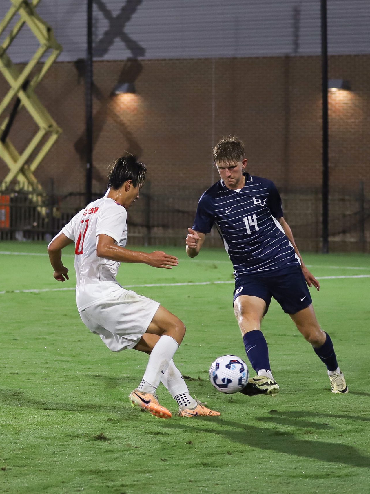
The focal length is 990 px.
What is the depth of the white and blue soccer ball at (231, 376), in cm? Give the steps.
Edges: (208, 373), (248, 373)
Physical span ≈ 27.0 cm
Span in pixels = 248 − 208 = 40 px
Distance = focal length × physical span / span in pixels = 990 × 27.0 / 40 = 668.2 cm
